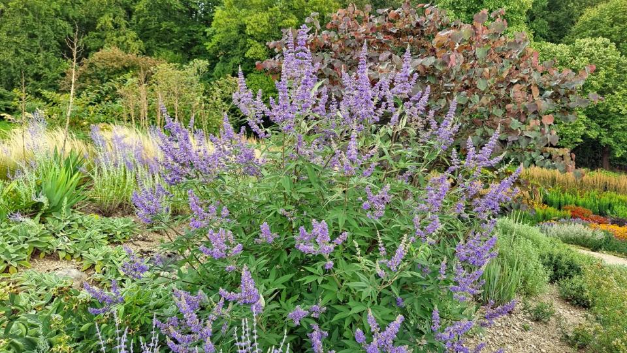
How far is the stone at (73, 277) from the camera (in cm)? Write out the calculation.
Opposite edges: (56, 270), (82, 287)
Physical size ≈ 29.5 cm
Size in the image = √((82 - 56)² + (287 - 270)²) = 31 px
Focal length ≈ 420 px
Distance from the camera = focal length · physical size / size in the image = 420 · 29.5 / 31 = 399.7 cm
